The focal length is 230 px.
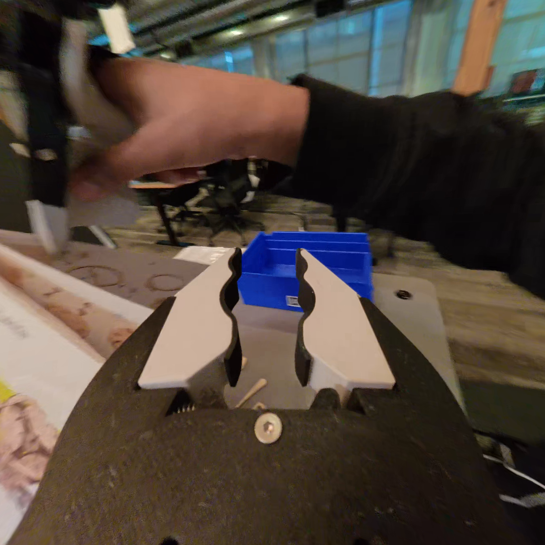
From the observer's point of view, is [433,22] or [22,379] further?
[433,22]

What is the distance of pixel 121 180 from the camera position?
0.15 m

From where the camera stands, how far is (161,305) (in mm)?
89

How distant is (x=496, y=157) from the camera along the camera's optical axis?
15.6cm

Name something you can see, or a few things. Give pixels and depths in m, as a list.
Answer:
- blue bin [346,260]: 0.603 m

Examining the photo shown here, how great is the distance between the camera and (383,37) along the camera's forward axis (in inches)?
189.85

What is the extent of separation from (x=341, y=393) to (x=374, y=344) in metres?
0.02

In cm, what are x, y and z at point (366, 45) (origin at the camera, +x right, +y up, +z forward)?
(206.1, 495.5, 499.2)

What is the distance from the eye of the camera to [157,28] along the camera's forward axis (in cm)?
462.4

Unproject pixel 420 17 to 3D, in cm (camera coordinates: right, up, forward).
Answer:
(279.0, 480.4, 430.2)

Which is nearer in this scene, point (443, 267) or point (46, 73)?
point (46, 73)

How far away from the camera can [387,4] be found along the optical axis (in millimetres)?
4249

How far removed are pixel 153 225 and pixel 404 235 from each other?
3.67 meters

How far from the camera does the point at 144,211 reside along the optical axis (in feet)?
13.02

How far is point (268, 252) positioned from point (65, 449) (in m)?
0.63

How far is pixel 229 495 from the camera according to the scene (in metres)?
0.04

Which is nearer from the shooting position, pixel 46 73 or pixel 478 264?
pixel 46 73

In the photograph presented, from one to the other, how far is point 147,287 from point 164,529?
0.21 m
